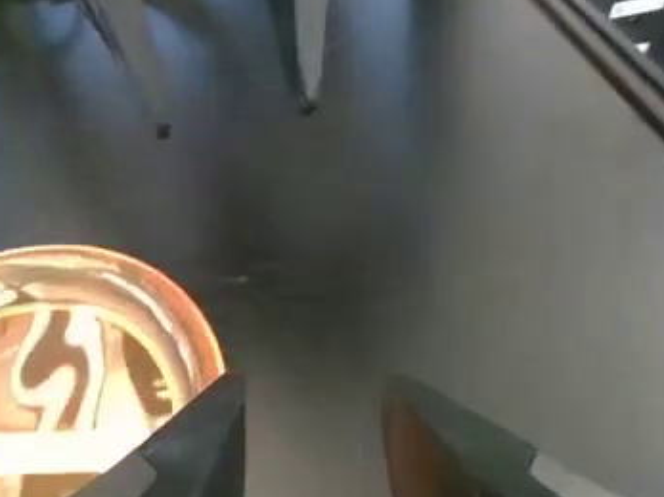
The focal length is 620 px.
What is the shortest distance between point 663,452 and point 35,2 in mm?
439

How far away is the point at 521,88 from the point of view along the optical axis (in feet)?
1.010

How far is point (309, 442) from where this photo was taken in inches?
7.42

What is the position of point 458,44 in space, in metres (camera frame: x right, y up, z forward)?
(0.064, 0.105, 0.338)

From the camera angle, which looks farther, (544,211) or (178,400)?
(544,211)

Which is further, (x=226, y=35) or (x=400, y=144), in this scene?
(x=226, y=35)

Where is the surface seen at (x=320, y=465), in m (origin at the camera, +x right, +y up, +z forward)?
(-0.004, -0.065, 0.184)

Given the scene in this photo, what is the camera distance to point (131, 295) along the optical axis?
0.226 metres

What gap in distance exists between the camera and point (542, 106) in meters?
0.297

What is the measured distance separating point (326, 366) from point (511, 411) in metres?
0.059

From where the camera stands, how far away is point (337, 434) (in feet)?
0.625

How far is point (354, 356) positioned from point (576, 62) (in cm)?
19.9

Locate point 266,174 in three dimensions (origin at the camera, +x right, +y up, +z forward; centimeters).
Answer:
(-3.0, 3.2, 27.6)

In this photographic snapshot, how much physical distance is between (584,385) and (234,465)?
0.492 ft

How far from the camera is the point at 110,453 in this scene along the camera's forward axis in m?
0.185

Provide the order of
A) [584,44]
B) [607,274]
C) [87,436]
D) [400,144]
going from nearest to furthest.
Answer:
[87,436], [607,274], [400,144], [584,44]

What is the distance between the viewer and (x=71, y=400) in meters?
0.198

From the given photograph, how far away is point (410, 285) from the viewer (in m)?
0.230

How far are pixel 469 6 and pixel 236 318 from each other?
0.239 metres

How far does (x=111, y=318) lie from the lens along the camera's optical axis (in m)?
0.220

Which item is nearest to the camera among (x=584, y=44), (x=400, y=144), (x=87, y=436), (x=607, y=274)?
(x=87, y=436)

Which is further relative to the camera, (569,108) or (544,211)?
(569,108)

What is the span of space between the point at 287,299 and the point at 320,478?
70 mm
